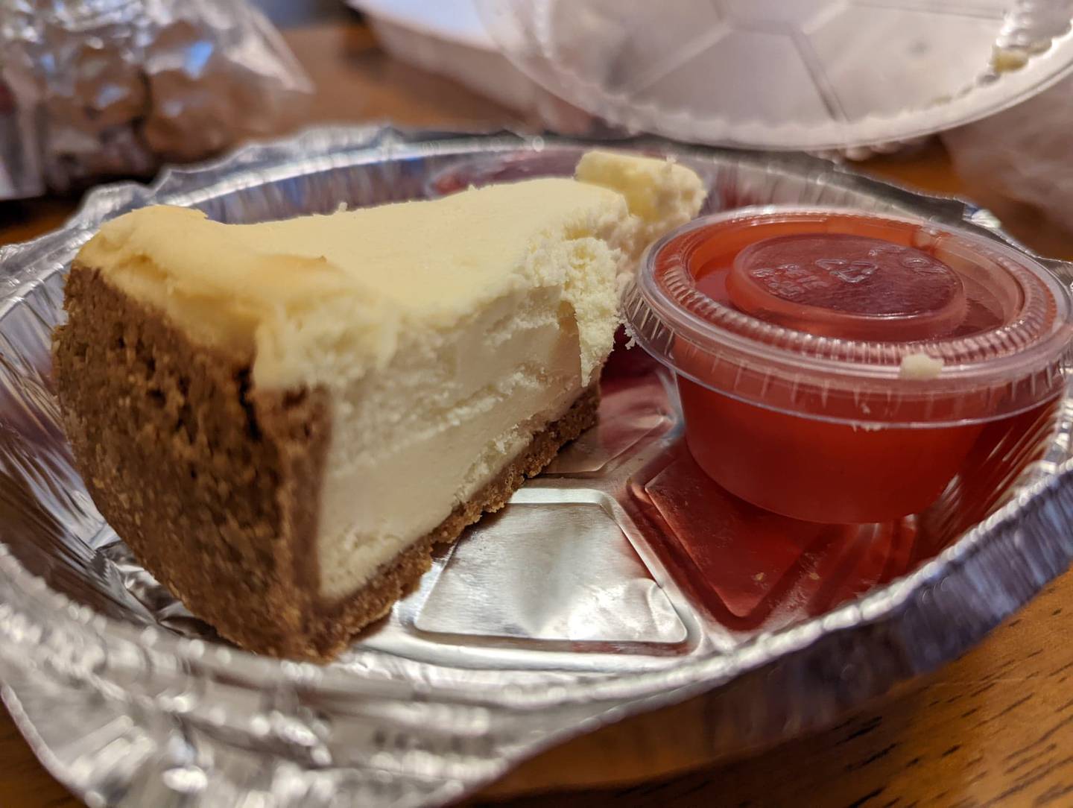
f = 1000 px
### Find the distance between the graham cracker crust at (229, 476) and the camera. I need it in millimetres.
I'd estimate 138 mm.

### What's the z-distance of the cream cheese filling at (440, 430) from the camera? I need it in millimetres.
Looks like 165 mm.

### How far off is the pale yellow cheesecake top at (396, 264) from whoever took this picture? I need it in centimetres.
About 16.0 cm from the camera.

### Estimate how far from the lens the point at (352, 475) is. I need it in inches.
It's about 5.8 in away.

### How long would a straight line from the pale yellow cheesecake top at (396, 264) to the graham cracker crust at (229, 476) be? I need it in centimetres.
Close to 4.4 cm.

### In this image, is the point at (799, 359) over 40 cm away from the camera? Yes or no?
no

